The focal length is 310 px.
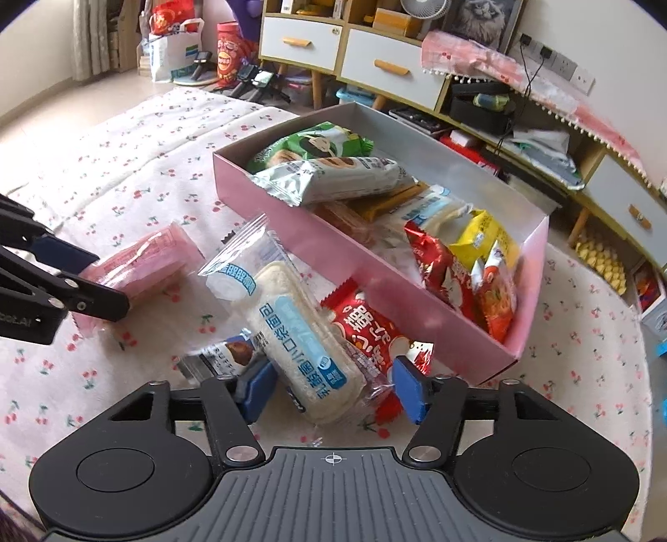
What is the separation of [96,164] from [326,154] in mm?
266

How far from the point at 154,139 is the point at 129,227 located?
0.16 m

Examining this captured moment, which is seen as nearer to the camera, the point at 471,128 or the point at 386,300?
the point at 386,300

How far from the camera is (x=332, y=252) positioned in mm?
190

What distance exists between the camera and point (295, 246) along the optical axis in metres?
0.21

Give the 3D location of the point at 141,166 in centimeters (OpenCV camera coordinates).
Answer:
(-20.0, -12.5, 25.8)

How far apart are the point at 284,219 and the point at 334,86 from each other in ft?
3.59

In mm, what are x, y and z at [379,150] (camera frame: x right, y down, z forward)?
(50, -153, 323)

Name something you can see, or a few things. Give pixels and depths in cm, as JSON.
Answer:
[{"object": "pink box", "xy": [370, 274], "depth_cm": 18.0}, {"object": "bread packet", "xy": [302, 338], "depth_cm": 13.1}]

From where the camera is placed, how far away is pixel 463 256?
0.725 ft

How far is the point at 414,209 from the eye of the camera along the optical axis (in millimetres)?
241

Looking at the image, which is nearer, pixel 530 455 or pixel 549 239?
pixel 530 455

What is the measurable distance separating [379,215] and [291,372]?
0.16 m

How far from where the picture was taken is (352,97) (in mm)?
995

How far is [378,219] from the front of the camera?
0.787ft

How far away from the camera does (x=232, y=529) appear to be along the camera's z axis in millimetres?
36

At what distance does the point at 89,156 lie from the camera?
0.862 ft

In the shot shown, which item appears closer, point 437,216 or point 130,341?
point 130,341
